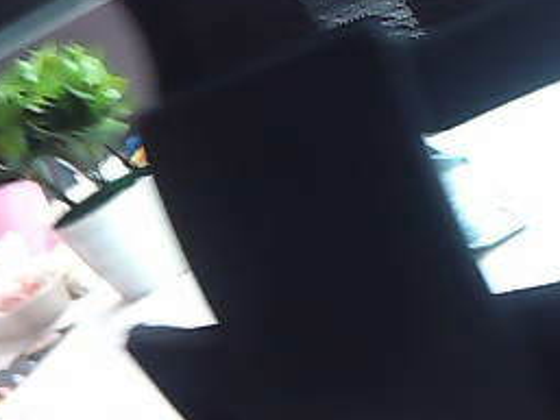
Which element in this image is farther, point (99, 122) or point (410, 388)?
point (99, 122)

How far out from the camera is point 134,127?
35.5cm

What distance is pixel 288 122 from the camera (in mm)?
295

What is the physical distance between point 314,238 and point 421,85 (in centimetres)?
6.5

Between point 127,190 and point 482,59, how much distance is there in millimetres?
1097

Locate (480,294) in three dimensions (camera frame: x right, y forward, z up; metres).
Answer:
(0.056, 0.277, -0.024)

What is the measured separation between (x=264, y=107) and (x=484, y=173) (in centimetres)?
70.6

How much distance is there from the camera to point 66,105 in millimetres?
1278

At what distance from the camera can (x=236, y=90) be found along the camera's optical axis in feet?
0.997

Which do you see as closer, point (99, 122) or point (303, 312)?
point (303, 312)

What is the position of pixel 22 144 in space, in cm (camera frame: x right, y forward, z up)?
(-31.3, 130.1, 8.4)

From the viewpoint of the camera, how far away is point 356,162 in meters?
0.283

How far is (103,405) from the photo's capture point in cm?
111.0

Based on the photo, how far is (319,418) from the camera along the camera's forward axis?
36.2cm

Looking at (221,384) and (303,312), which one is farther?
(221,384)

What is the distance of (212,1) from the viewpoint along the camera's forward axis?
0.356 meters

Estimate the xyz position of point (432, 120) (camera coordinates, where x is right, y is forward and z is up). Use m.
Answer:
(0.042, 0.271, 0.024)

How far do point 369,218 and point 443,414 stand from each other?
0.239 ft

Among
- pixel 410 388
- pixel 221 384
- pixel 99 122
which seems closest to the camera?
pixel 410 388

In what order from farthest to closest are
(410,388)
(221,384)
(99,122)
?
(99,122)
(221,384)
(410,388)

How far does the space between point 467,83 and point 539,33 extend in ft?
0.080

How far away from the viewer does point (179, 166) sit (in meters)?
0.343

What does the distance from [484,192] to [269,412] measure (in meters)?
0.590
